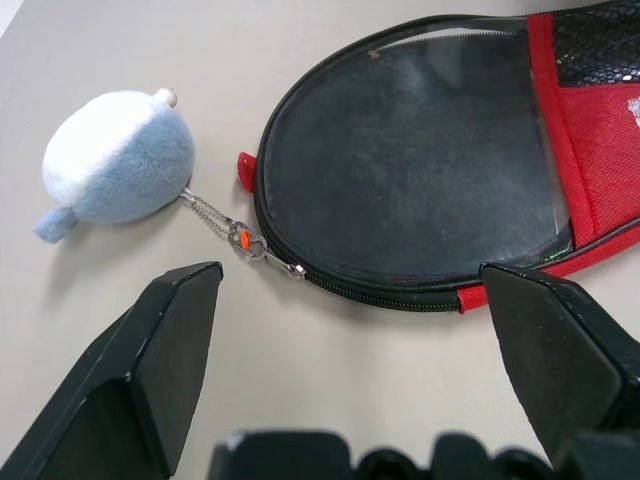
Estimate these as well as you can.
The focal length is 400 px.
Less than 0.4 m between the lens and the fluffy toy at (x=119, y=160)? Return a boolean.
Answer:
true
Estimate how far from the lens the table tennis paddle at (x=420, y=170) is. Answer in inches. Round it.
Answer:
about 8 in
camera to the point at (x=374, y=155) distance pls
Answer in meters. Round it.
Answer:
about 0.20 m
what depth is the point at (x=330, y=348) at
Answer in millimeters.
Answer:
about 171 mm
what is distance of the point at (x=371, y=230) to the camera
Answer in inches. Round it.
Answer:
about 7 in
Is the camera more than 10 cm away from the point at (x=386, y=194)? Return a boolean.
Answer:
true
